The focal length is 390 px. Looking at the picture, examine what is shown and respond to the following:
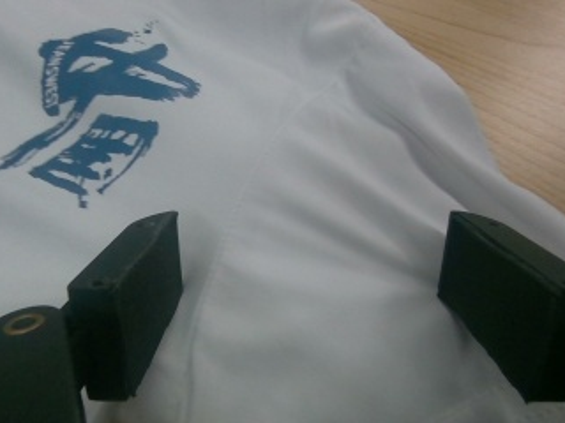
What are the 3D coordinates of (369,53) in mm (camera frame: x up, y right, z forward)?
(59, 32, 142)

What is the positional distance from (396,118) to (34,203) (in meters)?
0.11

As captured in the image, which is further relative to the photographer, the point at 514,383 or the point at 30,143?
the point at 30,143

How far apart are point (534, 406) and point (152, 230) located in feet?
0.29

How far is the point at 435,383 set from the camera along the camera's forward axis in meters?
0.09

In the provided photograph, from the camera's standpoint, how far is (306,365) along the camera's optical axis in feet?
0.29

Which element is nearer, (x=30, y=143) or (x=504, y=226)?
(x=504, y=226)

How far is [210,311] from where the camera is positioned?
93mm

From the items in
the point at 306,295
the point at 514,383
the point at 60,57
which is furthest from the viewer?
the point at 60,57

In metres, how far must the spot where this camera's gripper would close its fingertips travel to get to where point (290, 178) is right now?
0.02

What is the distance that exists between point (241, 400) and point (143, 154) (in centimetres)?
8.1

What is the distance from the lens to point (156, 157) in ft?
0.41

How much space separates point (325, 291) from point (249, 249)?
22 mm

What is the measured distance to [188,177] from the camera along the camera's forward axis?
0.388ft

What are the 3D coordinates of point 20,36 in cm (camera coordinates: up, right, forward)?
(7.5, -11.2, 16.1)

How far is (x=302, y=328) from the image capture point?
9.0 cm

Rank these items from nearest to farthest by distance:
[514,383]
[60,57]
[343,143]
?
[514,383], [343,143], [60,57]

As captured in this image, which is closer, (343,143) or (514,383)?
(514,383)

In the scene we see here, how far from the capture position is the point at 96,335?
6.5 cm

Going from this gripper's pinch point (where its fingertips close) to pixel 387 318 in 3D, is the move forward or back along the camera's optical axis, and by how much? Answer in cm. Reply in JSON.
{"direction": "back", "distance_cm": 2.1}

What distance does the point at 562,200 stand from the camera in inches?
4.80

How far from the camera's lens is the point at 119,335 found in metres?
0.07

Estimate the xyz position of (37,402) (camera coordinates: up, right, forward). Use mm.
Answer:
(-23, -29, 46)

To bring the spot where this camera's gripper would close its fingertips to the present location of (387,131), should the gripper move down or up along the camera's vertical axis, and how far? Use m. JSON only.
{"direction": "up", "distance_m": 0.032}

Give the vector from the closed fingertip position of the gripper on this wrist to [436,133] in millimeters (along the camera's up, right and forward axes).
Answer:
(30, 38, 3)

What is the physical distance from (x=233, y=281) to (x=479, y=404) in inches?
2.43

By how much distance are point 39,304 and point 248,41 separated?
125 millimetres
